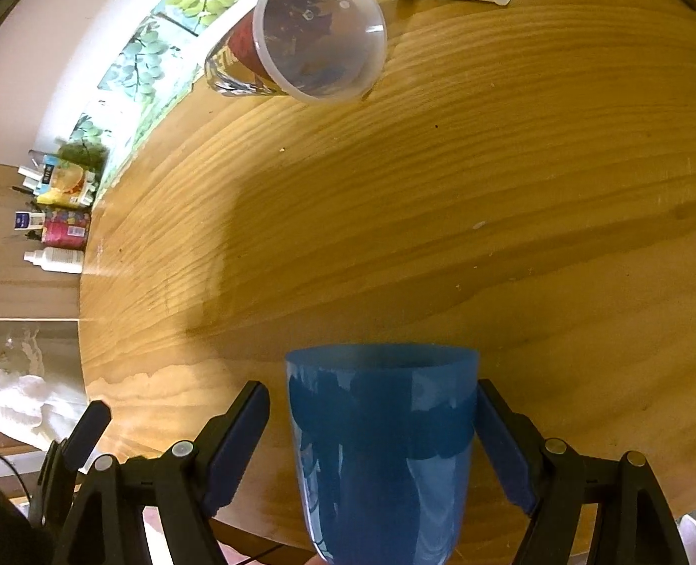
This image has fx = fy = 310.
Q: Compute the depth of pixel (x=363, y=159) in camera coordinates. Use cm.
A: ~15.5 cm
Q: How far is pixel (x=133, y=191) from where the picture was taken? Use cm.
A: ~30.3 cm
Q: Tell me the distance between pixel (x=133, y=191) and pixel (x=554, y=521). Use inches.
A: ~17.3 in
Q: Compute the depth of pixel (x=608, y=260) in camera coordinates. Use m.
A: ~0.097 m
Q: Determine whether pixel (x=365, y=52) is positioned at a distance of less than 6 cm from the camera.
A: No
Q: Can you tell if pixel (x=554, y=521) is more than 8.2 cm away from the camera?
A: No
